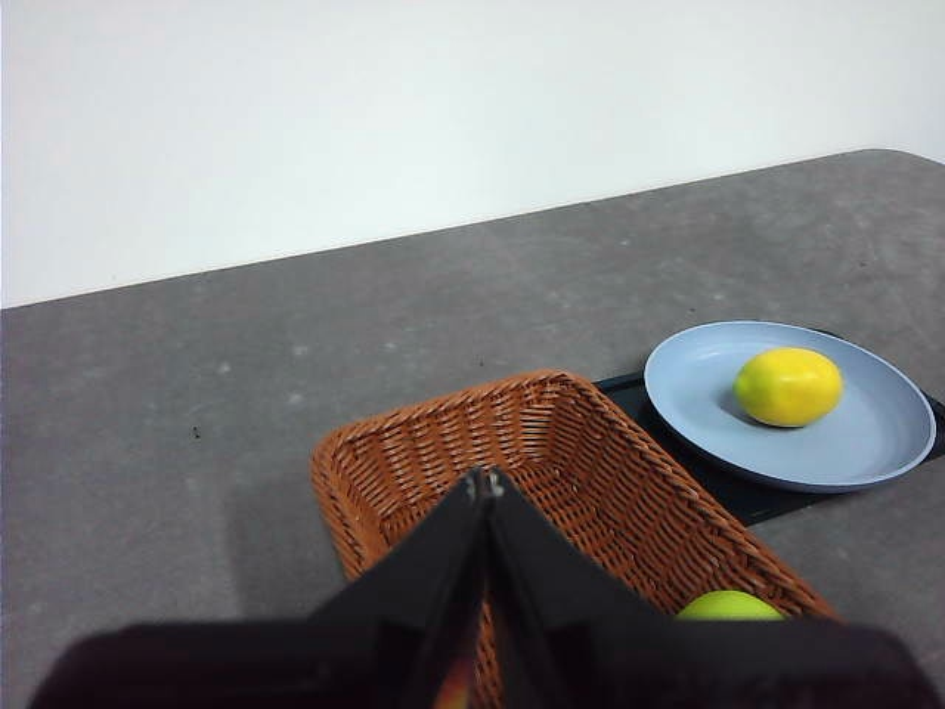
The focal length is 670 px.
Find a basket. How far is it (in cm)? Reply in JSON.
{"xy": [561, 445], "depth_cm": 46.7}
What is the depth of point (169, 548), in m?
0.425
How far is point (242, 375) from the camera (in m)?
0.581
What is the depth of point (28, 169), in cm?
62.3
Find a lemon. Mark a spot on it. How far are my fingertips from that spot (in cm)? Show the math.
Where the fingertips would meet: pixel (483, 490), depth ≈ 13.3 cm
Lemon: pixel (790, 384), depth ≈ 47.9 cm
Forward = object depth - fingertip depth = 47.9 - 13.3 = 34.6 cm
Right of the fingertips ≈ 21.8 cm
Down from the fingertips ≈ -0.6 cm
Straight-line distance = sqrt(forward^2 + right^2 + down^2) = sqrt(34.6^2 + 21.8^2 + (-0.6)^2) = 40.9 cm
